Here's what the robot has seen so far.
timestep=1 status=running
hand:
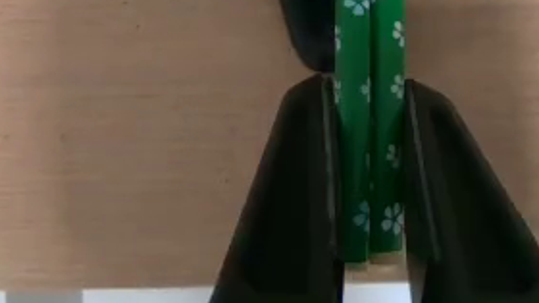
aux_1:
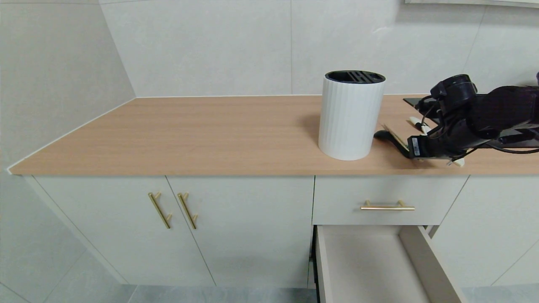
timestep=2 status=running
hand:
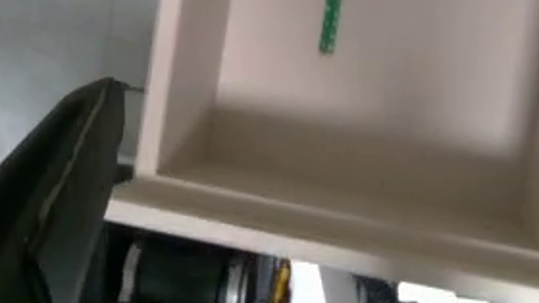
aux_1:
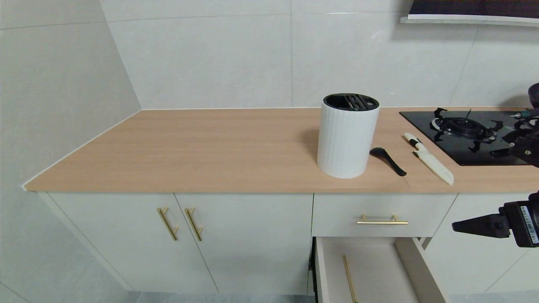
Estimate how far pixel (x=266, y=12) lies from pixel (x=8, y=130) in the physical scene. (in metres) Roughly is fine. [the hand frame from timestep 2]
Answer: My estimate is 0.70m.
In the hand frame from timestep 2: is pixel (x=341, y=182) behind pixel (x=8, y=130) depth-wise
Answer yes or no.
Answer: No
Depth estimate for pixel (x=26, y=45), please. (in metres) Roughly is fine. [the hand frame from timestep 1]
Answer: It's roughly 0.15m from the lens.
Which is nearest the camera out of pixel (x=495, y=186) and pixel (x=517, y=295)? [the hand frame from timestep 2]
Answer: Pixel (x=517, y=295), I think.
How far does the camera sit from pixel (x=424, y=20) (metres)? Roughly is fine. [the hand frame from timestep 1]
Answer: 0.15m.
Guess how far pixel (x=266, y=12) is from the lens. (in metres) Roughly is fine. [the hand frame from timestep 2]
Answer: About 0.62m.
